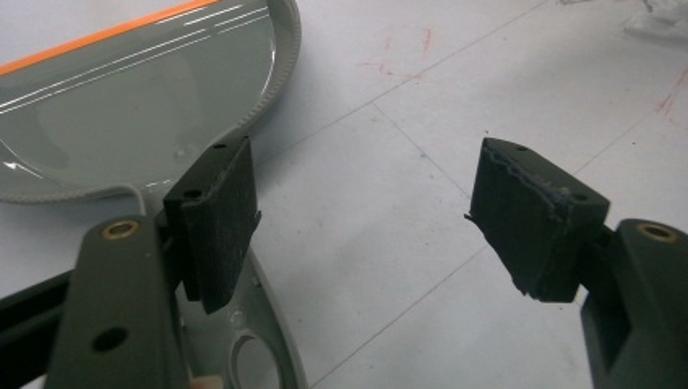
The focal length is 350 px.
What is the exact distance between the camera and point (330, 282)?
13.8cm

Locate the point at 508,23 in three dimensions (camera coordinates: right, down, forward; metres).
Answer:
(0.101, -0.103, 0.211)

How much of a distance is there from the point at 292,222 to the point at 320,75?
9.0cm

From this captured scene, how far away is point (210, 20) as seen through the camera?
0.214 meters

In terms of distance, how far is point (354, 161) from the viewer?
0.166 metres

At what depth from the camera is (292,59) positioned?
0.507ft

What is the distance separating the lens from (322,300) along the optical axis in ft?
0.441

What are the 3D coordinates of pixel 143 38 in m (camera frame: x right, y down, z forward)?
(-0.119, -0.093, 0.208)

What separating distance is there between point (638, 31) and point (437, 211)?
0.568ft

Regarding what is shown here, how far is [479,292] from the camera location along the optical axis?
0.443 ft

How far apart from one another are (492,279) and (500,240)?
5.0 cm

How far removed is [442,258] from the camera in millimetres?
142

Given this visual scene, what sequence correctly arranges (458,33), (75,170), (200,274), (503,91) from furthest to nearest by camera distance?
(458,33) → (503,91) → (75,170) → (200,274)

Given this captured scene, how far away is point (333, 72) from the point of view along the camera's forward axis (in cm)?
19.5

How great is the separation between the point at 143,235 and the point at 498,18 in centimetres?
22.8

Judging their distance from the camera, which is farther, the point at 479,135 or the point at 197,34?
the point at 197,34

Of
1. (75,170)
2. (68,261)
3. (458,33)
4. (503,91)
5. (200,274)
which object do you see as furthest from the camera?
(458,33)

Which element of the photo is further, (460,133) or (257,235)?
(460,133)

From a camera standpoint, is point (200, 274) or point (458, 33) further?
point (458, 33)

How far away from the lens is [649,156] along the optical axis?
0.163 meters

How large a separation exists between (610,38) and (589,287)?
7.76 inches

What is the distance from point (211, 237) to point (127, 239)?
1.6 cm

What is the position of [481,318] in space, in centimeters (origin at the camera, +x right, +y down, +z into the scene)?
(5.2, 4.7, 13.0)
